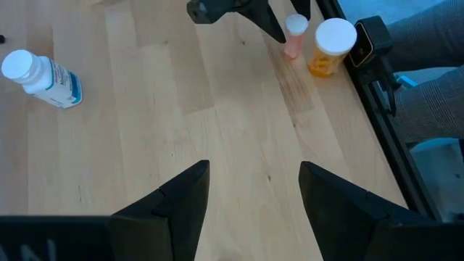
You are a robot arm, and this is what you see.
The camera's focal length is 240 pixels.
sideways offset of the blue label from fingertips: 245 mm left
